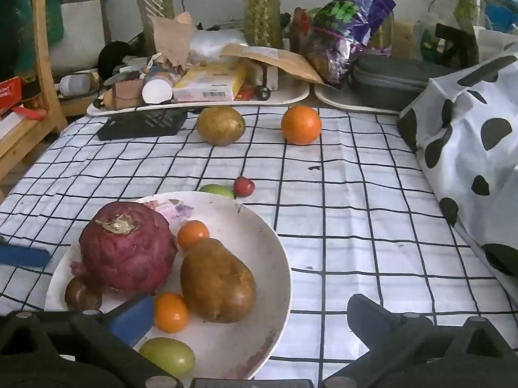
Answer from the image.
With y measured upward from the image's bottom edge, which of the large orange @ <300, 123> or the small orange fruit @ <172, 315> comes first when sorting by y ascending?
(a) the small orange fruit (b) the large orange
a
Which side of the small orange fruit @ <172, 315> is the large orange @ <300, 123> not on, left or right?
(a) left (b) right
a
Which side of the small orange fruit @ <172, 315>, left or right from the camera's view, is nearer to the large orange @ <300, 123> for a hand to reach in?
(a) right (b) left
a
